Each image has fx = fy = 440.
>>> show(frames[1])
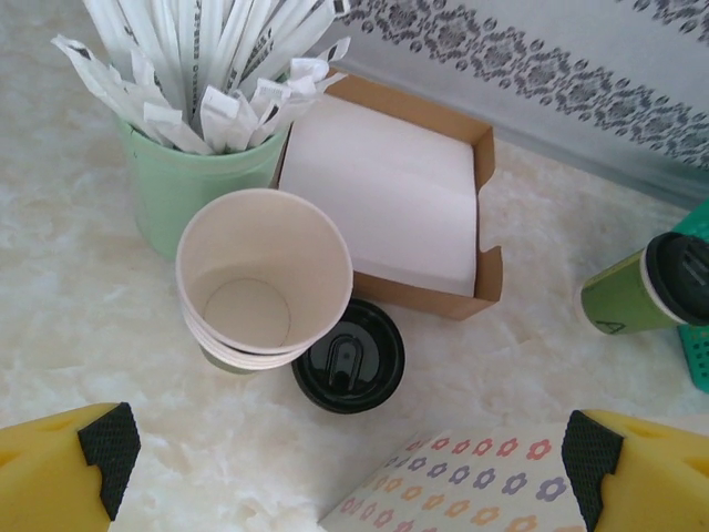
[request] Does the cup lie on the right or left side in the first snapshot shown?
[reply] right
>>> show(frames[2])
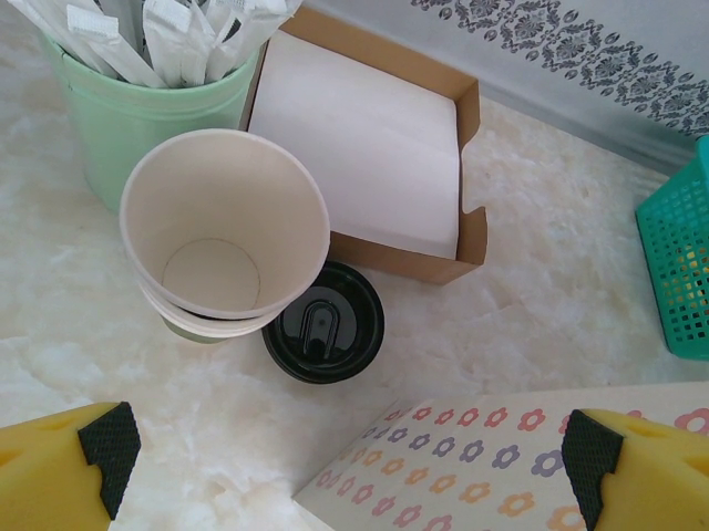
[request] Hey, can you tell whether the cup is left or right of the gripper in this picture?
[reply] left
